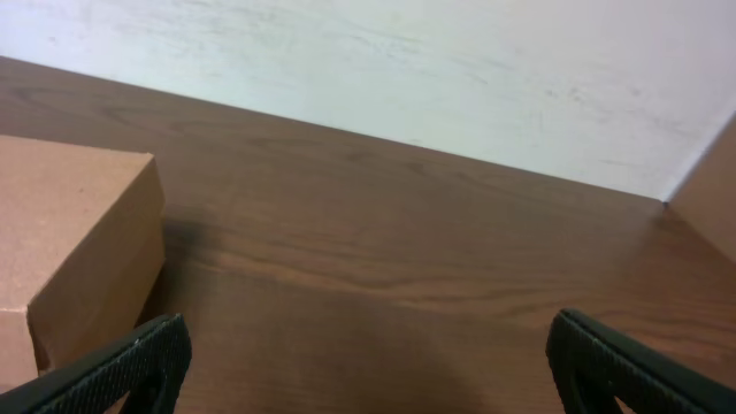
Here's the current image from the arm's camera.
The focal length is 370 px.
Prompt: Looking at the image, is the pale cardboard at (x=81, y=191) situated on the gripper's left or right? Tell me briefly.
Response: My answer: left.

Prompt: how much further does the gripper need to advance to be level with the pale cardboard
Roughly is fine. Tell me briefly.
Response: The pale cardboard: 111 mm.

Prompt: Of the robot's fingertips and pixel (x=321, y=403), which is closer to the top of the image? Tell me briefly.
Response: The robot's fingertips are nearer the top of the image than pixel (x=321, y=403).

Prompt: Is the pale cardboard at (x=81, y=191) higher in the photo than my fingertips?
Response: Yes.

